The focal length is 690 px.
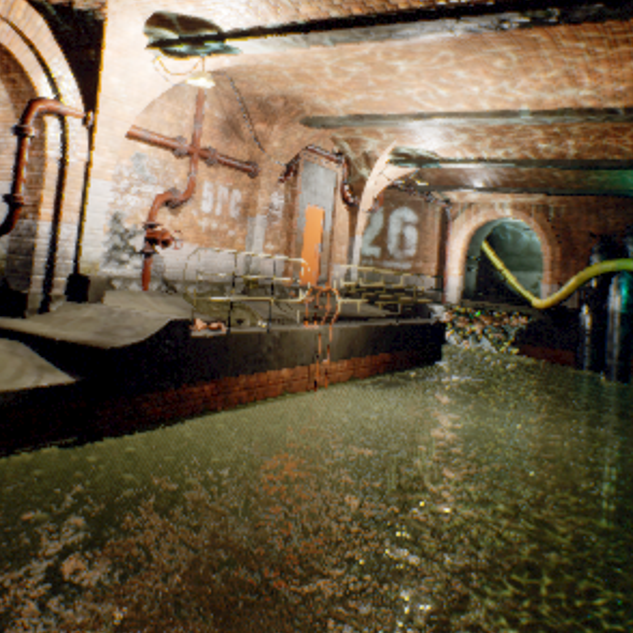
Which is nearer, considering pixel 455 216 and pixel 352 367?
pixel 352 367

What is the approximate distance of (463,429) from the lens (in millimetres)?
26280

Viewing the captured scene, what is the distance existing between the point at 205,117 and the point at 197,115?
0.45 meters

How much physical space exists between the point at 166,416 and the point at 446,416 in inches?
700

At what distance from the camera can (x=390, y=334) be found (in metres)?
17.3

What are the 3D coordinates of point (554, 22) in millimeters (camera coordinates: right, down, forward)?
(2779, -3461, 7783)

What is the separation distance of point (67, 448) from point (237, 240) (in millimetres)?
7604

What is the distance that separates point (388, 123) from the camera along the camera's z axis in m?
13.9

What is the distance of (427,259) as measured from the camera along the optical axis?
28830 millimetres

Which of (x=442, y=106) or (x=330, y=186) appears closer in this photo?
(x=442, y=106)

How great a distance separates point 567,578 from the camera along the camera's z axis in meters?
17.1

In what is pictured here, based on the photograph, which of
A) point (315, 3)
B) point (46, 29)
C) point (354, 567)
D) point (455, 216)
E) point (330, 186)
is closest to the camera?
point (315, 3)

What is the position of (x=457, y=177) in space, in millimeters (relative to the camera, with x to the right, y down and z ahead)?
(4570, -4644, 22391)

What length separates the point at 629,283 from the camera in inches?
832

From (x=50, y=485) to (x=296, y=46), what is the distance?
6.59m

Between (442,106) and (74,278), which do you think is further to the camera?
(442,106)

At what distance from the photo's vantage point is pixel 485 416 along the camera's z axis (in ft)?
85.0

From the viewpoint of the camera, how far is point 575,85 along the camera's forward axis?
11.2 m

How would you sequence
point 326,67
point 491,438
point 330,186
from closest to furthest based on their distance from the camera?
point 326,67 → point 330,186 → point 491,438

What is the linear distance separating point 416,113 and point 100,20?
655 centimetres

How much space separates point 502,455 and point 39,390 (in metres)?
19.9

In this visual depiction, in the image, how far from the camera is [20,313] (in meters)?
10.3

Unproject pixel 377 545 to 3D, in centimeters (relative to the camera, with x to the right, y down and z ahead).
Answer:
(128, 485, 1616)
